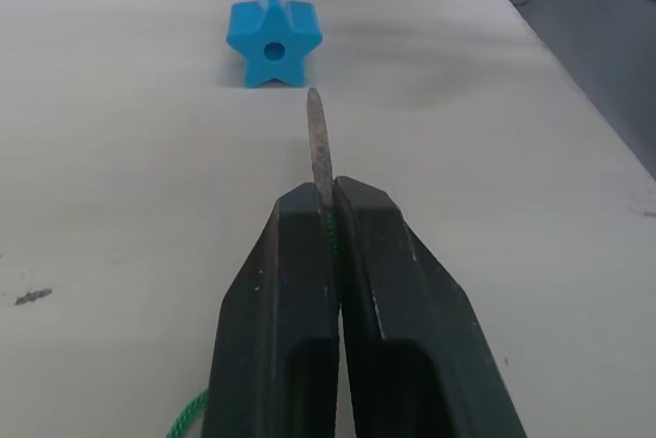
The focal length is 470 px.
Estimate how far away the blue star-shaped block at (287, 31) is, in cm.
16.3
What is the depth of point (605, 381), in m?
0.092
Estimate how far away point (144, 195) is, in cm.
12.9
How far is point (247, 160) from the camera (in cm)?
14.1
